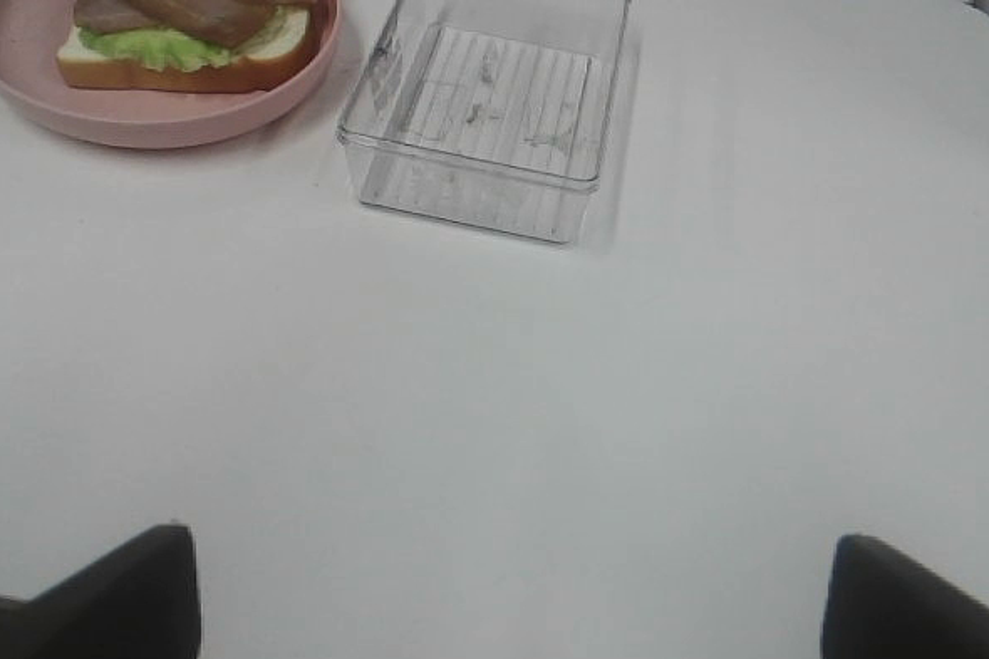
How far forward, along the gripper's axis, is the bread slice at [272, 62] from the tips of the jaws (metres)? 0.403
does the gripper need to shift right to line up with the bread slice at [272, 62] no
